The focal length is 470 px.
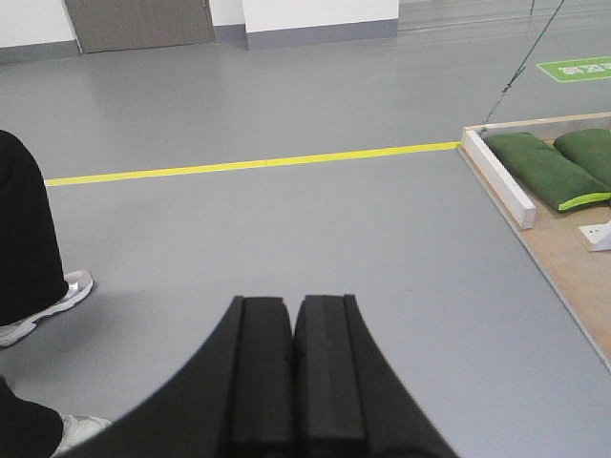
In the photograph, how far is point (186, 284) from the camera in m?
1.38

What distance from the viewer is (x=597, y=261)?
4.206 feet

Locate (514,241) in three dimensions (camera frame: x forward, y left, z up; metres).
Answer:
(1.398, -0.648, -0.104)

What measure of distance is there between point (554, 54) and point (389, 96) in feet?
3.30

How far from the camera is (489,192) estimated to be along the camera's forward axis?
1.60 meters

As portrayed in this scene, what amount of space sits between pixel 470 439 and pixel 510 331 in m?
0.31

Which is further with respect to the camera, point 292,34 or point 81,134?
point 292,34

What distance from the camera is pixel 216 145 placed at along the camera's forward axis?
2067 mm

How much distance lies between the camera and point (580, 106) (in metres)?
2.08

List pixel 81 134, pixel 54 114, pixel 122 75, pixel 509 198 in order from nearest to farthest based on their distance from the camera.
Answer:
pixel 509 198 < pixel 81 134 < pixel 54 114 < pixel 122 75

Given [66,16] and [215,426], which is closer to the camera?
[215,426]

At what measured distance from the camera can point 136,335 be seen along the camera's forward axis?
124.0cm

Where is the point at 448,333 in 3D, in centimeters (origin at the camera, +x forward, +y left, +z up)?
(115.8, -37.6, -31.1)

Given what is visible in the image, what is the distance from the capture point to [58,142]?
2.23m

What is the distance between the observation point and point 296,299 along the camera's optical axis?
1.28m

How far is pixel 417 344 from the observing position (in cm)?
113.7

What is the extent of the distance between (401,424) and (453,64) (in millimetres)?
2754

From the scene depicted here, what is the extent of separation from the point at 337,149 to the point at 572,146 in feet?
2.76

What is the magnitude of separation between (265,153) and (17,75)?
211.6 centimetres

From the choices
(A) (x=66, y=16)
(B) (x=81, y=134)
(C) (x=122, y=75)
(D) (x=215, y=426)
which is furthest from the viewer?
(A) (x=66, y=16)

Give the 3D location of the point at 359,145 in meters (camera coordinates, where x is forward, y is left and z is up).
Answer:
(1.953, -0.270, 0.255)

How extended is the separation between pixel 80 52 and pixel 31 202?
2583 millimetres

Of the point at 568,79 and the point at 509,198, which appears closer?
the point at 509,198
